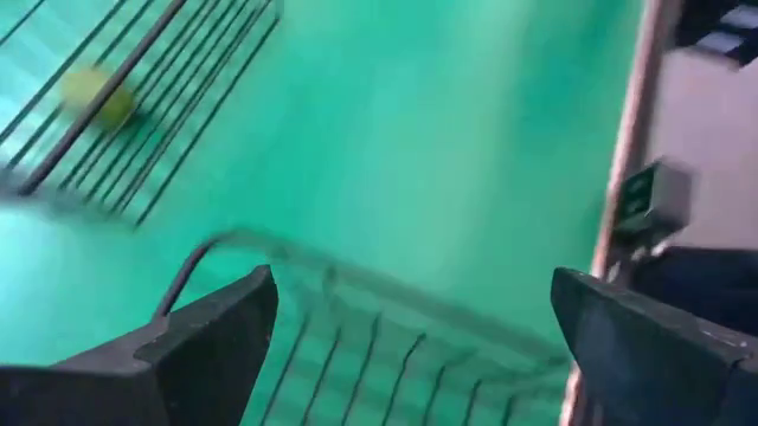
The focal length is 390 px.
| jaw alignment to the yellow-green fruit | 24.3 centimeters to the left / 5.4 centimeters up |
